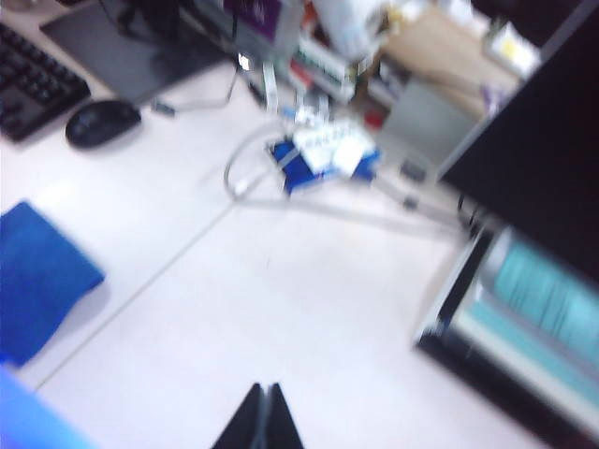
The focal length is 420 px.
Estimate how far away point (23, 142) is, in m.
0.60
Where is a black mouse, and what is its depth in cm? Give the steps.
Position in the image: (100, 121)
Endpoints: (66, 137), (132, 105)
Apparent span = √((132 - 66)² + (137 - 105)²) = 73 px
True span ≈ 10.5 cm
Depth = focal length · true span / apparent span = 420 · 10.5 / 73 = 60.4 cm
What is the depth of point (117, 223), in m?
0.58
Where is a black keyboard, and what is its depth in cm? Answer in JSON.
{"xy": [38, 88], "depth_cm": 61.1}
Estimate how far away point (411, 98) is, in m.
0.66
